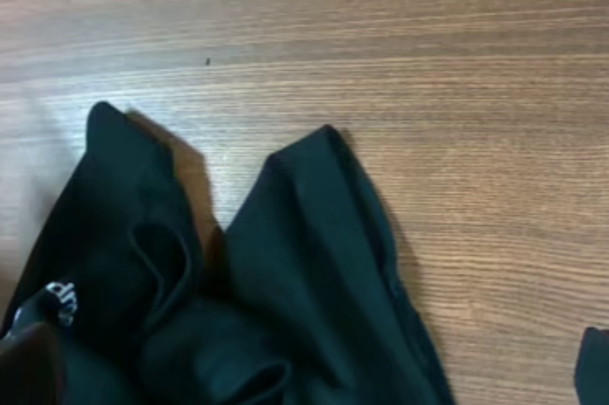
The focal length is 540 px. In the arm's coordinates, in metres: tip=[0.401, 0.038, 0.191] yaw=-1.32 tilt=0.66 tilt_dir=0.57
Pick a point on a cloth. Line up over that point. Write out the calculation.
Cloth: at (263, 349)
Where the gripper would land: (420, 292)
Error right in the picture ≈ -0.088 m
Error up in the picture ≈ -0.033 m
Picture right, in the arm's axes = (cos(yaw), sin(yaw)) = (cos(-1.32), sin(-1.32)) = (0.248, -0.969)
Picture up, in the arm's axes = (-sin(yaw), cos(yaw)) = (0.969, 0.248)
Move = error right × picture right + error up × picture up = -0.088 × (0.248, -0.969) + (-0.033) × (0.969, 0.248) = (-0.054, 0.077) m
New position = tip + move = (0.401, 0.038) + (-0.054, 0.077) = (0.347, 0.115) m
Length of the move = √((-0.054)² + 0.077²) = 0.094 m
Lined up before moving (within 0.02 m)? 0.094 ≥ 0.02, so no
